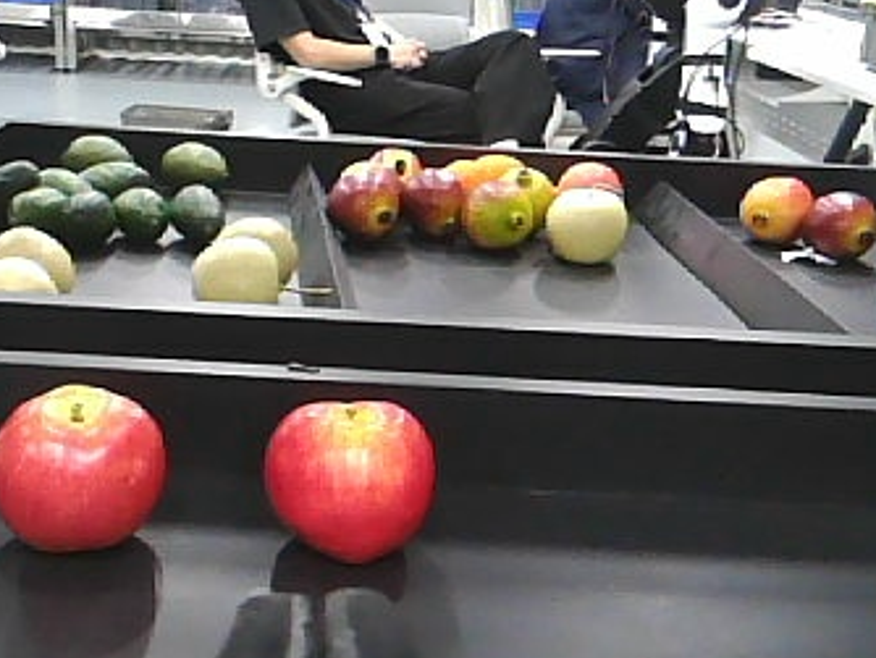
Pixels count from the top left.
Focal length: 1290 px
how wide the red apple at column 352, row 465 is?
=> 9.5 centimetres
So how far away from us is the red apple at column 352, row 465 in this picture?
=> 71.0 centimetres
